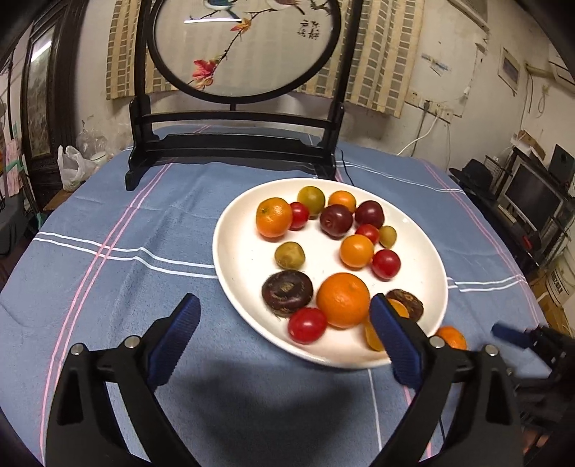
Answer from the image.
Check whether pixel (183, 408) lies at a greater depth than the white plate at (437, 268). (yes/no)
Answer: No.
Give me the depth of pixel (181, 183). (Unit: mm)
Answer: Approximately 312 mm.
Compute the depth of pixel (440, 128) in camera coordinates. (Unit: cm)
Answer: Approximately 90.1 cm.
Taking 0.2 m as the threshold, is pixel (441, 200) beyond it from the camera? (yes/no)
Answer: Yes.
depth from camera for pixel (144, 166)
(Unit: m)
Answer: Approximately 0.328 m.
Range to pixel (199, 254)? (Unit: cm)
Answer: Approximately 22.2 cm.
